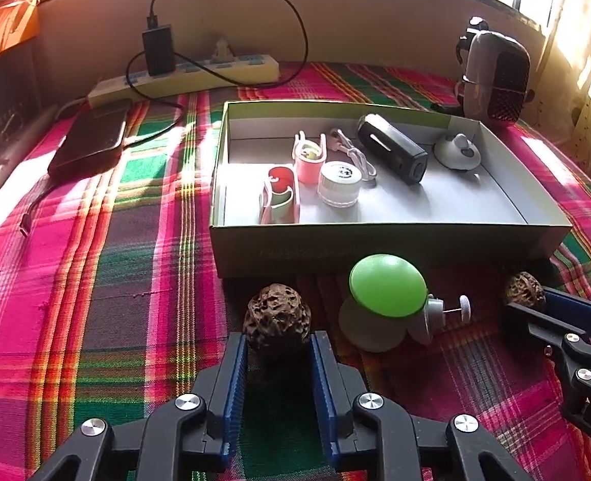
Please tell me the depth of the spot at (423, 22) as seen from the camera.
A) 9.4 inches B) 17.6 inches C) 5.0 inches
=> B
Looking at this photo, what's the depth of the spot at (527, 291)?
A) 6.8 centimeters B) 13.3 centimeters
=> B
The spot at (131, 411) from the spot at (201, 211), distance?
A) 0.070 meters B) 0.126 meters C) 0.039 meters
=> B
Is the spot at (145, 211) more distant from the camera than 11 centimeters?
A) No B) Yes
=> B
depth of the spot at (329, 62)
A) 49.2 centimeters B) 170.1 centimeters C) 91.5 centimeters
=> A
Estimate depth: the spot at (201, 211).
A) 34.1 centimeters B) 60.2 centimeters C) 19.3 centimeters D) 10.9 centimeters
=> C
